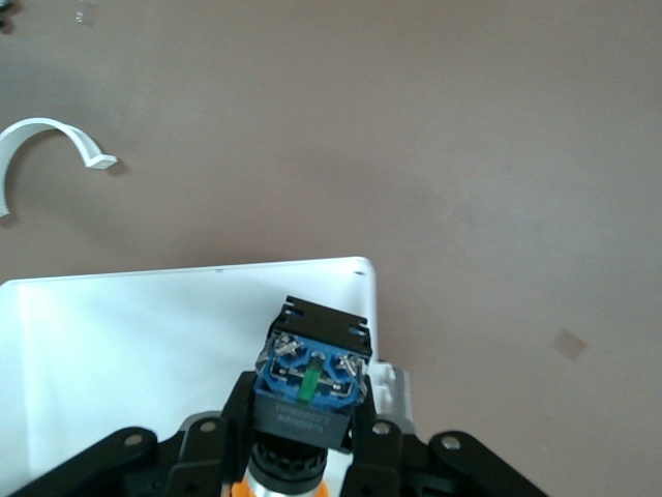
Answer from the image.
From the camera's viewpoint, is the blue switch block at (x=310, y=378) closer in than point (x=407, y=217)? Yes
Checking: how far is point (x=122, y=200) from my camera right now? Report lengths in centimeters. About 50.4 centimeters
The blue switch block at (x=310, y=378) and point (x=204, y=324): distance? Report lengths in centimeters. About 17.6 centimeters
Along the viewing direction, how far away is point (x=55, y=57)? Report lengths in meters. About 0.516 meters
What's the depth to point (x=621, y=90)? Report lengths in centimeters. About 41.3 centimeters
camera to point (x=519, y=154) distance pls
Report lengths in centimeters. About 43.0 centimeters
